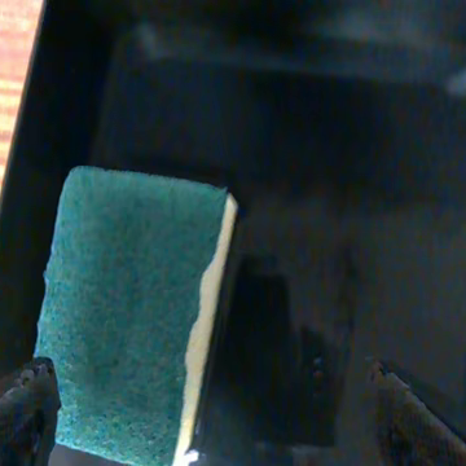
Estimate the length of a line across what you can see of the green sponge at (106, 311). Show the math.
Physical span ≈ 4.6 cm
Endpoints: (44, 298), (190, 329)
Span in pixels = √((190 - 44)² + (329 - 298)²) = 149 px
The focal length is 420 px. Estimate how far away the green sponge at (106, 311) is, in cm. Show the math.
Distance from the camera = focal length × physical span / span in pixels = 420 × 4.6 / 149 = 13.0 cm
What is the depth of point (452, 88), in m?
0.171
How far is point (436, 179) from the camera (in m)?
0.166
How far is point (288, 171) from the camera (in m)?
0.171
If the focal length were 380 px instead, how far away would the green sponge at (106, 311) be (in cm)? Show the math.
Distance from the camera = focal length × physical span / span in pixels = 380 × 4.6 / 149 = 11.7 cm
